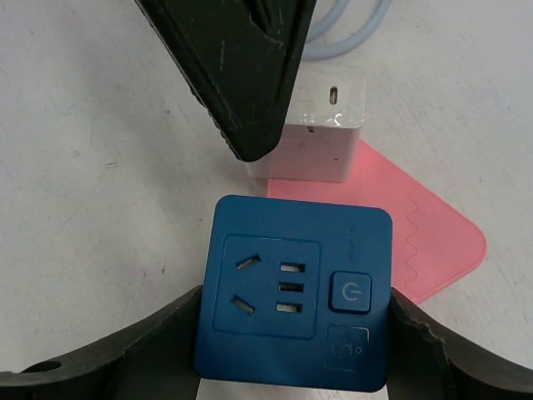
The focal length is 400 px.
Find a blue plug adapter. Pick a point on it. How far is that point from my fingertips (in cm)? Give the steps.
Where the fingertips would meet: pixel (294, 297), depth ≈ 14.9 cm
Blue plug adapter: pixel (296, 292), depth ≈ 12.2 cm
Ahead = object depth - fingertip depth = 12.2 - 14.9 = -2.7 cm
Right of the fingertips ≈ 0.2 cm
Down from the fingertips ≈ -0.4 cm
Straight-line distance = √(ahead² + right² + down²) = √((-2.7)² + 0.2² + (-0.4)²) = 2.7 cm
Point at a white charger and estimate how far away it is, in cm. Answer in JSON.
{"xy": [326, 115], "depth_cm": 15.7}
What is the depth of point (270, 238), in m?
0.13
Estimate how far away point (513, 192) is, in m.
0.28
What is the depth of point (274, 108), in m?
0.11
